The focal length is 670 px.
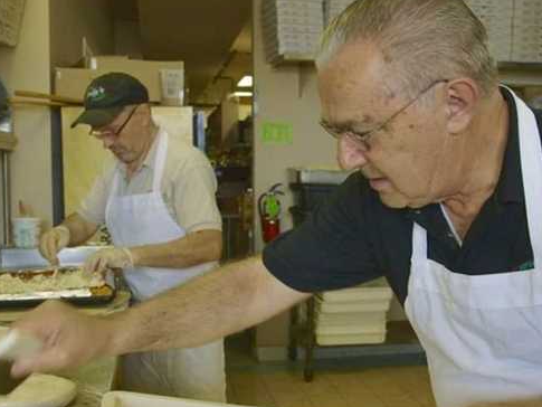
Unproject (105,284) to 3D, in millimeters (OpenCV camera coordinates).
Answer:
(-583, 288, 2409)

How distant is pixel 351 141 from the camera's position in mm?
1099

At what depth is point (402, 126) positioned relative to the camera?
1.05 metres

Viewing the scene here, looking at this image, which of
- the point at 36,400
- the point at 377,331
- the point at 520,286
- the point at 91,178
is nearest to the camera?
the point at 520,286

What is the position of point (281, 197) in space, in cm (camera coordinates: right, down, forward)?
(7, -4, 475)

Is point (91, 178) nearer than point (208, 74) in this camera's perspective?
Yes

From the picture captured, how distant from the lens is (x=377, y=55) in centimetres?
102

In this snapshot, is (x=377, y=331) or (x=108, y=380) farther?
(x=377, y=331)

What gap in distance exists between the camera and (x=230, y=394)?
4.06 metres

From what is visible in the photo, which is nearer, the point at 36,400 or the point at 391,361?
the point at 36,400

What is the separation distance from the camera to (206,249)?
238 centimetres

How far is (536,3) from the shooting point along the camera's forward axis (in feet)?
14.3

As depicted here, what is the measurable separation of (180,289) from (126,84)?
49.9 inches

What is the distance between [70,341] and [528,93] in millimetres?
4067

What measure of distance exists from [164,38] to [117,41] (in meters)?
1.43

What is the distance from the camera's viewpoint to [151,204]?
2.54 metres

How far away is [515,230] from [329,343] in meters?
3.33

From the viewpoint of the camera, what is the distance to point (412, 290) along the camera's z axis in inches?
49.7

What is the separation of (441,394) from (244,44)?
23.7ft

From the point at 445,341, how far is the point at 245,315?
43 centimetres

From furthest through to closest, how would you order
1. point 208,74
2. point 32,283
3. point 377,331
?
point 208,74 > point 377,331 > point 32,283

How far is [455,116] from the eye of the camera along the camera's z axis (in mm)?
1060

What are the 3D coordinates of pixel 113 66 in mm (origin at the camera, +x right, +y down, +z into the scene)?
(-888, -774, 3886)
